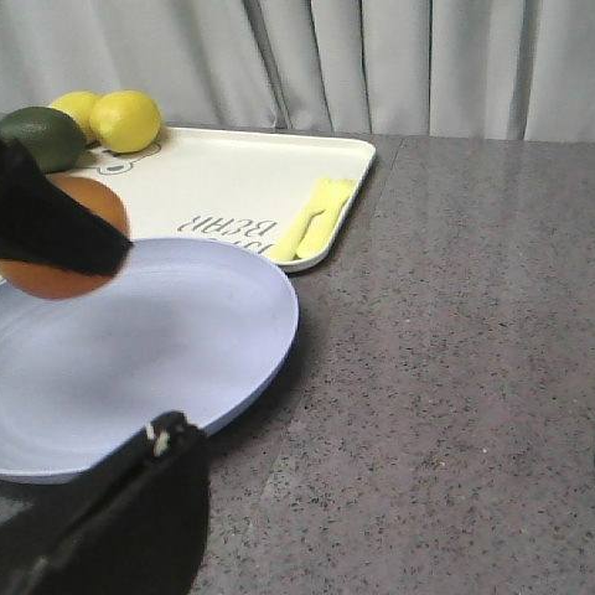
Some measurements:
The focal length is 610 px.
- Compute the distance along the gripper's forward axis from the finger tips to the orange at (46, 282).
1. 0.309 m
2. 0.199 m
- 2.
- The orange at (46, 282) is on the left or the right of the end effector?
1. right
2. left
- 2.
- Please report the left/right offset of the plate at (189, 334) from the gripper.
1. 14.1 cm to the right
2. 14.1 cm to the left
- 2.
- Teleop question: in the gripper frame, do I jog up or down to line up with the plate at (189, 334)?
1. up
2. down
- 2.
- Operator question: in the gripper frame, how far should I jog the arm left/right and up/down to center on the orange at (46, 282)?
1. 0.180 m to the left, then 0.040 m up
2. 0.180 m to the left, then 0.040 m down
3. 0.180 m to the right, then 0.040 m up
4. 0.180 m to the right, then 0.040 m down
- 2.
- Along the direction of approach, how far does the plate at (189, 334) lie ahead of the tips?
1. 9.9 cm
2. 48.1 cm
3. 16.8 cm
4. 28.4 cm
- 4.
